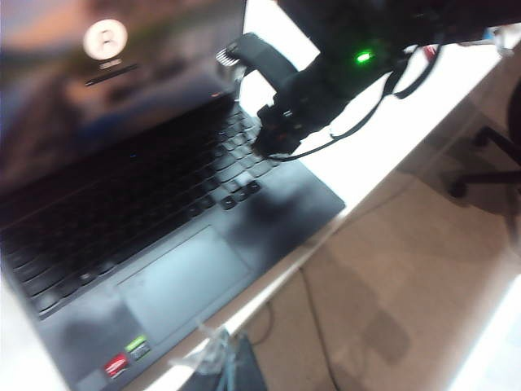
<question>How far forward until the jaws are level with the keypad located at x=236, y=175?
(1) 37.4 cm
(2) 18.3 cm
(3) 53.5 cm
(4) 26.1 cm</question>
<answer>1</answer>
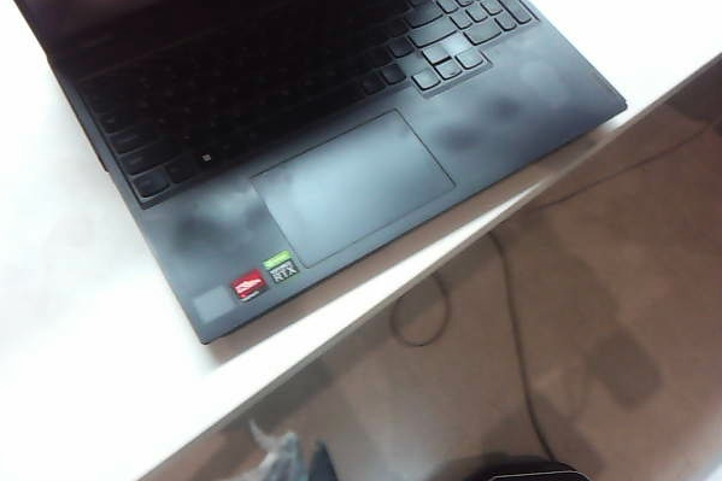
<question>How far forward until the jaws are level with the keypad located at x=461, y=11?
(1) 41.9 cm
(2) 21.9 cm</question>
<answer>1</answer>
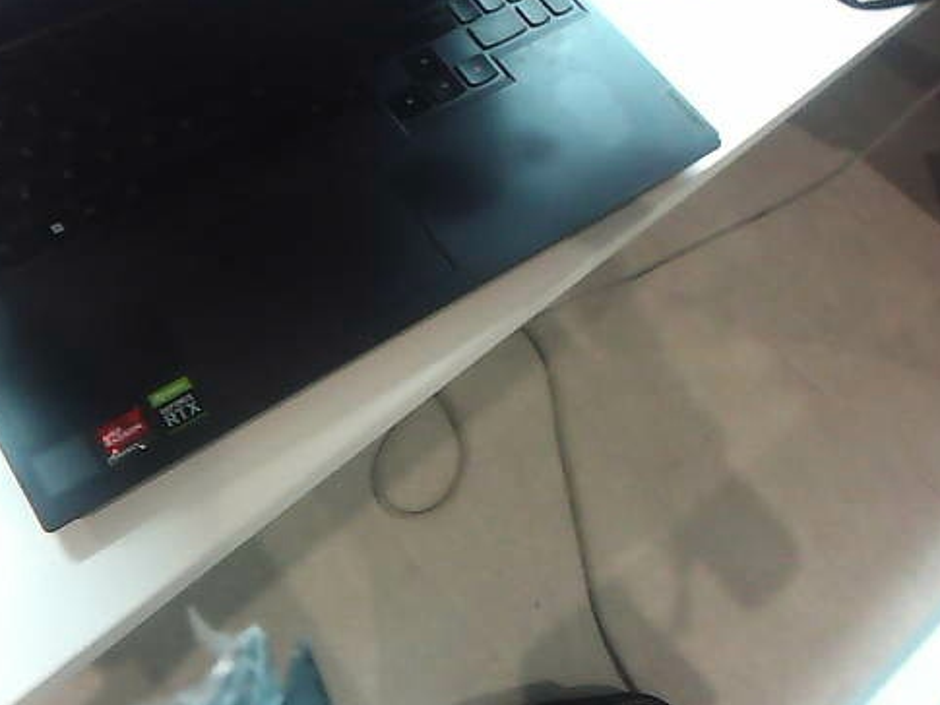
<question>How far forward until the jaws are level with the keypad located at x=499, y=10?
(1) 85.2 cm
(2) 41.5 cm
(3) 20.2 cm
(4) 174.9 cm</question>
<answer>2</answer>
